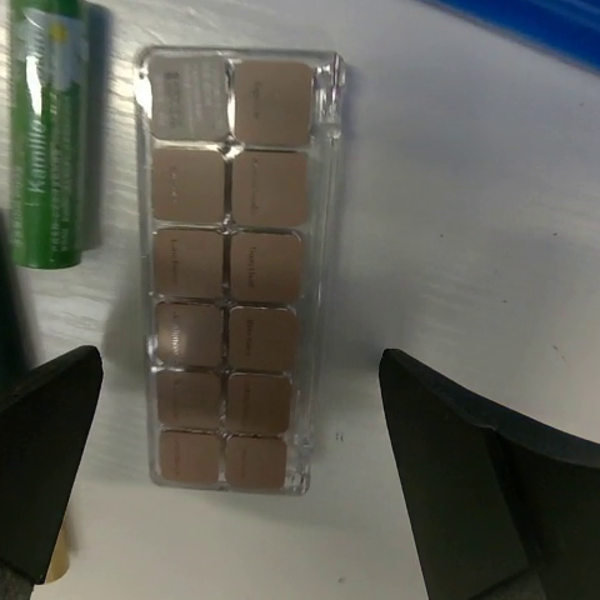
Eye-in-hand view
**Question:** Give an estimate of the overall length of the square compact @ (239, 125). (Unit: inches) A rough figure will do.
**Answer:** ~5 in

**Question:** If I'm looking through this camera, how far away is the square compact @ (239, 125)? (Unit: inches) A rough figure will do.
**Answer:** ~5 in

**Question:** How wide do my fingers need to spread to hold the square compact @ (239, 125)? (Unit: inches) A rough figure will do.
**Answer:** ~2 in

